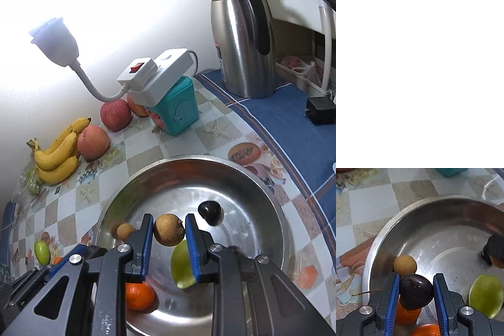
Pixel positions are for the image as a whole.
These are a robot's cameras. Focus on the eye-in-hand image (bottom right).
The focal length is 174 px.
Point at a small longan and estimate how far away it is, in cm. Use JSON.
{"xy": [404, 264], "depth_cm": 17.8}
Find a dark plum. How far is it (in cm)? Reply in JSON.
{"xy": [416, 295], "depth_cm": 11.5}
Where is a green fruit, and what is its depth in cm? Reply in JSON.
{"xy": [486, 296], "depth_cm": 15.6}
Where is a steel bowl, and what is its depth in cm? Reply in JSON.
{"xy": [439, 208], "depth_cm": 21.7}
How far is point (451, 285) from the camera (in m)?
0.193
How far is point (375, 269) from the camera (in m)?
0.166
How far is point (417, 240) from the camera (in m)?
0.212
